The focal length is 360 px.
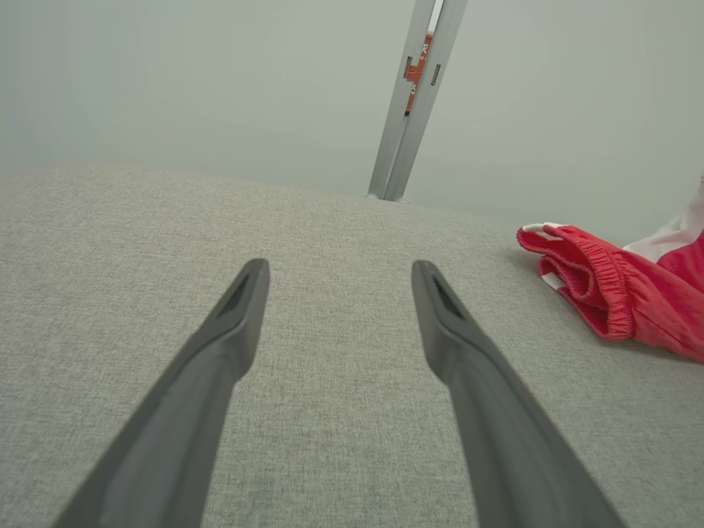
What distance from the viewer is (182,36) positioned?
0.549m

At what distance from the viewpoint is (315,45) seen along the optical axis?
1.893 ft

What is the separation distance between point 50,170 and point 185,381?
42.0cm

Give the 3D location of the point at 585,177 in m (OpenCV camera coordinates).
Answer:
(0.499, -0.185, 0.775)

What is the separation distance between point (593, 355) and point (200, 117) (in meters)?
0.670

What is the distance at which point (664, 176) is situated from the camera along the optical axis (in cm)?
78.9

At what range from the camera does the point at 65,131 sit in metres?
0.615

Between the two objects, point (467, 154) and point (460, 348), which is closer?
point (460, 348)

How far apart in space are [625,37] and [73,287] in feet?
2.867

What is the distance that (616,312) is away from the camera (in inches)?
10.49

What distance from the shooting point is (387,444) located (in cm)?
18.4

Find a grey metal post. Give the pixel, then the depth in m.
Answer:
[400,100], 0.647 m

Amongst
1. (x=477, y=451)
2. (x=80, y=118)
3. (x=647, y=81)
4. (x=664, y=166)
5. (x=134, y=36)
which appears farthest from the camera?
(x=664, y=166)

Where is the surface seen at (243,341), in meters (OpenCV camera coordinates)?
(-0.024, 0.017, 0.079)

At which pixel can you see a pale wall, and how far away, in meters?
(80, 72), 0.562 meters

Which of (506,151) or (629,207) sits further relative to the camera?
(629,207)

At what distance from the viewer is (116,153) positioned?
2.134ft

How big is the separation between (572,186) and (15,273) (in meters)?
0.918

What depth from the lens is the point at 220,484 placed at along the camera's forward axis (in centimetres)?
15.4
